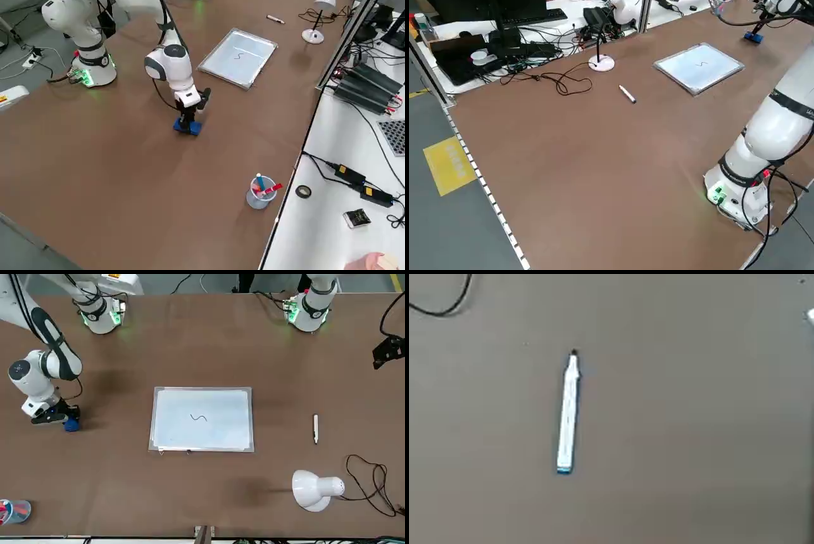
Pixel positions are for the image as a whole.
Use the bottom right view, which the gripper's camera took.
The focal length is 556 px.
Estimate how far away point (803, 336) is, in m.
0.585
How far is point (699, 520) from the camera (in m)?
0.619
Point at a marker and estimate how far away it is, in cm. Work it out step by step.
Position in the image: (566, 414)
Opposite edges: (564, 475), (574, 350)
Size in the image = sqrt((574 - 564)^2 + (475 - 350)^2) = 125 px
Real size: about 13.7 cm
Depth = focal length * real size / size in the image = 556 * 13.7 / 125 = 60.9 cm
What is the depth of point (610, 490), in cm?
62.4
